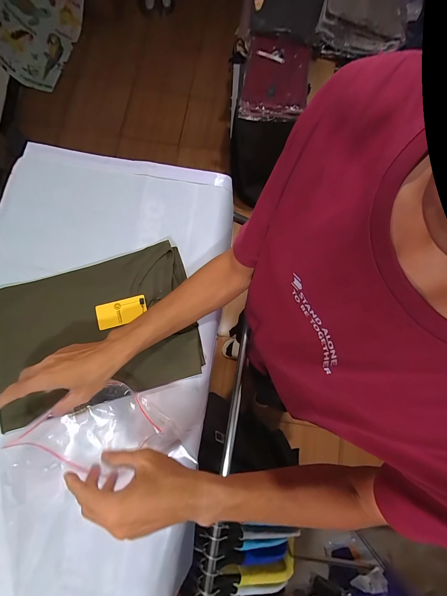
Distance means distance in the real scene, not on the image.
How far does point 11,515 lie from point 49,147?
637 mm

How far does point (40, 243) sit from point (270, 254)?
1.487 feet

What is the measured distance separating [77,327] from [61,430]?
0.566ft

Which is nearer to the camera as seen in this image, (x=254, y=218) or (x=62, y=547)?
(x=254, y=218)

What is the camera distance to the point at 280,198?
0.290m

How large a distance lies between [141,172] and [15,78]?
78.48 inches

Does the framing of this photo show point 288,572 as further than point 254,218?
Yes

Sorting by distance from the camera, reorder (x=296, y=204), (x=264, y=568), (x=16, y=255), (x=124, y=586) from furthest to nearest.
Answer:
1. (x=264, y=568)
2. (x=16, y=255)
3. (x=124, y=586)
4. (x=296, y=204)

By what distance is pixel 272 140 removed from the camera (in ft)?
4.165

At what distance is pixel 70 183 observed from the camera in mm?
533

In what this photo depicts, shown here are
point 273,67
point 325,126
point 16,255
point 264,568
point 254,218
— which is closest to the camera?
point 325,126

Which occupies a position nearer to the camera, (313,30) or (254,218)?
(254,218)

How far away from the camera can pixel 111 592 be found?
0.410 metres

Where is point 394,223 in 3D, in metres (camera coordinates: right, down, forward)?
(0.119, -0.052, 0.184)

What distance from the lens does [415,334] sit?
0.181 meters

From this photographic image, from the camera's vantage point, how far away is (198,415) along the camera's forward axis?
475mm

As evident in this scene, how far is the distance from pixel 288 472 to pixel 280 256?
29.5cm

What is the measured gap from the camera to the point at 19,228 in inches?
20.31

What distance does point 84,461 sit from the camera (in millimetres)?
435

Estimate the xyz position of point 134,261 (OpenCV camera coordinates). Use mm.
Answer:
(-168, -69, 504)

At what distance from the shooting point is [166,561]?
443 mm

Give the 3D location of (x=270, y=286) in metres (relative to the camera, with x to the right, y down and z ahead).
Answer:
(0.067, -0.016, 0.378)

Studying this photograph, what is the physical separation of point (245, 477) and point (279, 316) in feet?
0.701
